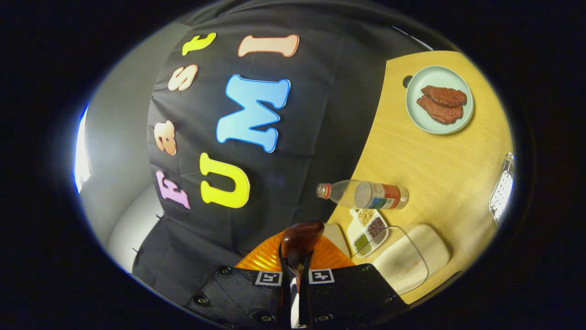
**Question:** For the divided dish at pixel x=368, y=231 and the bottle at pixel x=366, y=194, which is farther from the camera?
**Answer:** the divided dish

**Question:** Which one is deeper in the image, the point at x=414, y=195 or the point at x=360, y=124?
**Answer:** the point at x=360, y=124

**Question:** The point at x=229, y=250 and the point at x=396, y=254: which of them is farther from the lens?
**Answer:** the point at x=229, y=250

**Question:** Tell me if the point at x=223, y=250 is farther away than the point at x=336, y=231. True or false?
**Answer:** true

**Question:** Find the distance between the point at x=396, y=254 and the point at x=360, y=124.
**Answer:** 0.528 meters

